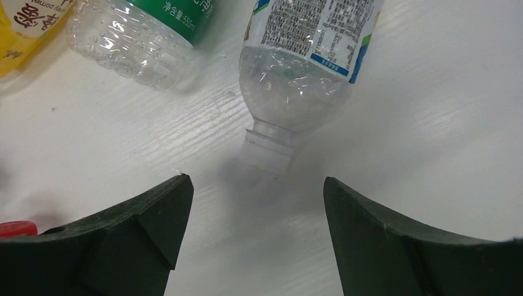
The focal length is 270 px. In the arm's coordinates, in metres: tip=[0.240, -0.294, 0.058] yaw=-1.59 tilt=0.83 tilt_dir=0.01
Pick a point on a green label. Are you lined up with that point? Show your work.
Green label: at (184, 15)
Going straight down, the gripper lands at: (261, 169)
Error right in the image ≈ -0.040 m
Error up in the image ≈ 0.089 m
Image right, in the arm's axes = (cos(yaw), sin(yaw)) = (cos(-1.59), sin(-1.59)) = (-0.019, -1.000)
Image up, in the arm's axes = (-sin(yaw), cos(yaw)) = (1.000, -0.019)
Move = error right · image right + error up · image up = -0.040 · (-0.019, -1.000) + 0.089 · (1.000, -0.019) = (0.090, 0.038) m
New position = tip + move = (0.240, -0.294) + (0.090, 0.038) = (0.330, -0.256) m
Distance to move = √(0.090² + 0.038²) = 0.098 m
Lined up (within 0.02 m)? 0.098 ≥ 0.02, so no
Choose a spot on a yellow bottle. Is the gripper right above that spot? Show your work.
Yellow bottle: at (29, 16)
Going straight down, the gripper lands at: (261, 169)
Error right in the image ≈ -0.137 m
Error up in the image ≈ 0.094 m
Image right, in the arm's axes = (cos(yaw), sin(yaw)) = (cos(-1.59), sin(-1.59)) = (-0.019, -1.000)
Image up, in the arm's axes = (-sin(yaw), cos(yaw)) = (1.000, -0.019)
Move = error right · image right + error up · image up = -0.137 · (-0.019, -1.000) + 0.094 · (1.000, -0.019) = (0.097, 0.135) m
New position = tip + move = (0.240, -0.294) + (0.097, 0.135) = (0.337, -0.159) m
Distance to move = √(0.097² + 0.135²) = 0.166 m
Lined up (within 0.02 m)? 0.166 ≥ 0.02, so no
